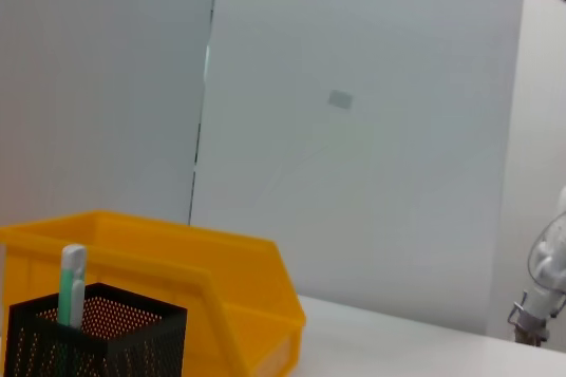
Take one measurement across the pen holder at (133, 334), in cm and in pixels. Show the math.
Real span ≈ 9.6 cm
Opposite edges: (8, 330), (185, 330)
Span in the image = 185 − 8 = 177 px
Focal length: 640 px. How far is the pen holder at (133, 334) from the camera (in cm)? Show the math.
Distance = focal length × real span / span in the image = 640 × 9.6 / 177 = 34.7 cm
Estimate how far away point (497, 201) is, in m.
0.76
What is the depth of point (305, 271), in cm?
84.9
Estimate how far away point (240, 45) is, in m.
0.89
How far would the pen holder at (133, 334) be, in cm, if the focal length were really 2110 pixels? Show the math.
Distance = focal length × real span / span in the image = 2110 × 9.6 / 177 = 114.4 cm
